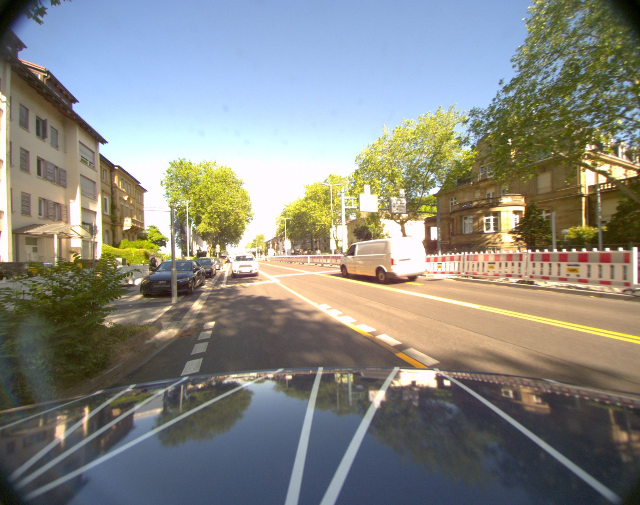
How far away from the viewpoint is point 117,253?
2166 cm

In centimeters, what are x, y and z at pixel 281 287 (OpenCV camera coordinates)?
(-200, 160, 1117)

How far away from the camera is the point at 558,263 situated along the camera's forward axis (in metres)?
6.55

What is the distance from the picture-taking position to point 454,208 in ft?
100

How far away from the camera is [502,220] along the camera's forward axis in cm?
2574

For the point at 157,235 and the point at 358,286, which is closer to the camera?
the point at 358,286

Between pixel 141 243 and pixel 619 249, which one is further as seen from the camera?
pixel 141 243

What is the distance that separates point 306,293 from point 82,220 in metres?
22.6

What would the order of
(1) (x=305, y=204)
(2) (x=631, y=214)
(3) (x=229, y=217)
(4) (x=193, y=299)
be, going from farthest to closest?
(1) (x=305, y=204)
(3) (x=229, y=217)
(2) (x=631, y=214)
(4) (x=193, y=299)

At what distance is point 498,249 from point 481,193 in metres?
9.51

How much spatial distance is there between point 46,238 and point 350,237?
184 ft

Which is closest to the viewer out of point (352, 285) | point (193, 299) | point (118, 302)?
point (118, 302)

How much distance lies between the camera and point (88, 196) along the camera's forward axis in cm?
2002

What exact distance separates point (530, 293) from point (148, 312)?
1203cm

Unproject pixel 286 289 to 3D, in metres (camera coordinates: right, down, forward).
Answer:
(-1.60, 1.59, 10.41)

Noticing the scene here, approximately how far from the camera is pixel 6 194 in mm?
12407

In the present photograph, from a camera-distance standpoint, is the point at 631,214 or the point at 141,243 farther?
the point at 141,243

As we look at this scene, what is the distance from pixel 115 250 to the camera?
21641mm

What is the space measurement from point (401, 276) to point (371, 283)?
2.36 meters

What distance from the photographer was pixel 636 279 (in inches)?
476

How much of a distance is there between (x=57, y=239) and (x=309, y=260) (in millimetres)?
21436

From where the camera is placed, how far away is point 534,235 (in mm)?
20662

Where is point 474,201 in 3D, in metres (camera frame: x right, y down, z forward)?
(18.52, -6.54, 27.18)
